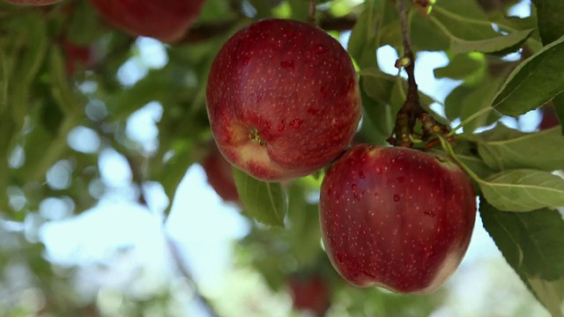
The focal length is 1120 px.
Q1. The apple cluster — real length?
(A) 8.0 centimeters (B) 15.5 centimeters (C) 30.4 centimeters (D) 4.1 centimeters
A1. (B) 15.5 centimeters

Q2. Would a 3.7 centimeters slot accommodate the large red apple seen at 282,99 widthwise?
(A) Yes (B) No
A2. (B) No

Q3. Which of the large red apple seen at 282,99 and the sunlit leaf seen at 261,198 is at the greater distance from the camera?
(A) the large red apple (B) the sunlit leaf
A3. (B) the sunlit leaf

